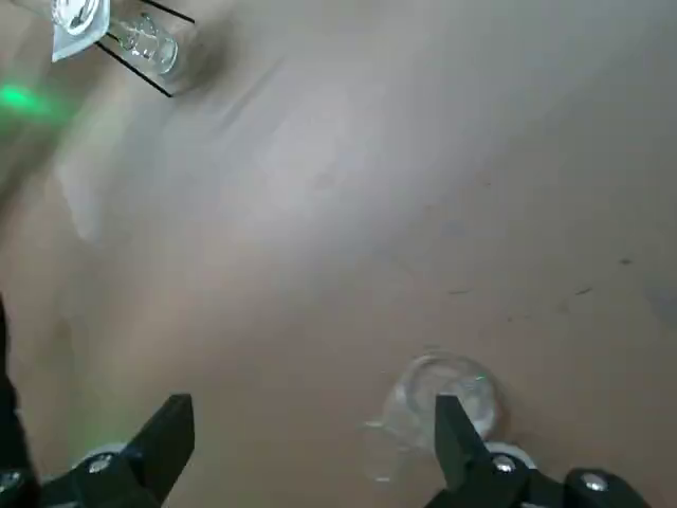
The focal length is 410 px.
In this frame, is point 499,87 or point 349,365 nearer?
point 499,87

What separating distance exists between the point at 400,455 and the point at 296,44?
1.537 feet

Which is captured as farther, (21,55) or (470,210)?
(21,55)

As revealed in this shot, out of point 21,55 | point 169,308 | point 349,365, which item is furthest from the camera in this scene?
point 21,55

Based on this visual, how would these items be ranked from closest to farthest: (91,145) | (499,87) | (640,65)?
(640,65) < (499,87) < (91,145)

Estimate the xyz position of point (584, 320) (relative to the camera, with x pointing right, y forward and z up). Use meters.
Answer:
(0.194, 0.322, -0.051)

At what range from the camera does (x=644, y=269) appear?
1.001 ft

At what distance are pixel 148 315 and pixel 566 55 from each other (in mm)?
587

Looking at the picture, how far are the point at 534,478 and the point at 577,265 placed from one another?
277 millimetres

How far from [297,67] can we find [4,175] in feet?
2.488

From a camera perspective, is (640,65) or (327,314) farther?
(327,314)

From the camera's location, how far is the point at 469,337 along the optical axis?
14.36 inches

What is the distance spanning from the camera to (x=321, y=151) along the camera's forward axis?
46.1cm

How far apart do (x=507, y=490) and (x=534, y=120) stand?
340 mm

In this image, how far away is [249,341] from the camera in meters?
0.491

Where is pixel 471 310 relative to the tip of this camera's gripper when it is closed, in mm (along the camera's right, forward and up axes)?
(126, 210, 6)

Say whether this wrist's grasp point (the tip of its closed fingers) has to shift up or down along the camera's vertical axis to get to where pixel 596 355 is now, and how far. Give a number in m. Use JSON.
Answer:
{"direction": "down", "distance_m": 0.023}

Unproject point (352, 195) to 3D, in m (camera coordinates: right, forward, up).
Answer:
(0.014, 0.436, 0.064)

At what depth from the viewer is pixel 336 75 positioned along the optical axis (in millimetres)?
458

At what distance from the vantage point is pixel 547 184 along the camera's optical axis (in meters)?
0.342

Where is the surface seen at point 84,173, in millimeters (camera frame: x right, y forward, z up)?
(-445, 707, 144)

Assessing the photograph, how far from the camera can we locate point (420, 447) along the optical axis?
37.6 centimetres

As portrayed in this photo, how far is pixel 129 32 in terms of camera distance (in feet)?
1.798

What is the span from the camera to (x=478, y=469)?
0.312 ft

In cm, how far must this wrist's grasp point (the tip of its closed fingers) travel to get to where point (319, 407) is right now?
30.0

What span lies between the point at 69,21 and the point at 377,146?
0.405 metres

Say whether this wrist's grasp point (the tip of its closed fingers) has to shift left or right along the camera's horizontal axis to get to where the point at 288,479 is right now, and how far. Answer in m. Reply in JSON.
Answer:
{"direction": "left", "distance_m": 0.048}
